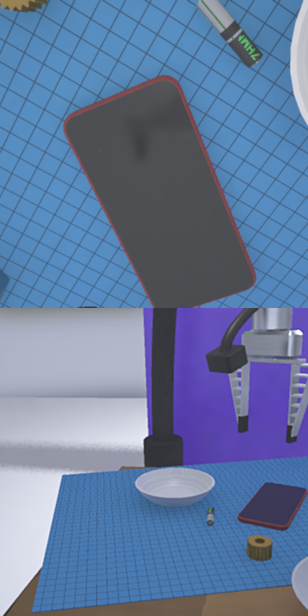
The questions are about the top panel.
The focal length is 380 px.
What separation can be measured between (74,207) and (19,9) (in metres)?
0.120

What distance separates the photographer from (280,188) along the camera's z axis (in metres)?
0.234

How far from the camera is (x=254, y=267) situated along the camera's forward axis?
253 mm

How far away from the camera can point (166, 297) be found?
25.4 cm

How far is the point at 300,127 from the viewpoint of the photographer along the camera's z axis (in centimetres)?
22.2

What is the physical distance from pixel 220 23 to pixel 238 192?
0.101 metres

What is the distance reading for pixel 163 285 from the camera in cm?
25.1

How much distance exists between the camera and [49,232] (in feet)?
0.828

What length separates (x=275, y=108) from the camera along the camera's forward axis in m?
0.219

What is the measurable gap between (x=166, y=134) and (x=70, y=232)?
0.094 m

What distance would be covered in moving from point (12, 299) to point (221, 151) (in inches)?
7.04

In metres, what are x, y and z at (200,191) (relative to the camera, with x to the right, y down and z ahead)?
(0.028, 0.022, 0.229)

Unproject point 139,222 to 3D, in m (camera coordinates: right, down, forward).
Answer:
(-0.009, 0.043, 0.237)

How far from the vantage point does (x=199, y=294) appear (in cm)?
25.2

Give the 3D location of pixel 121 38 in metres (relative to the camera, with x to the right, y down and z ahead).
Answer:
(-0.018, -0.064, 0.212)

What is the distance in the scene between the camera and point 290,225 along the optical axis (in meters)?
0.242
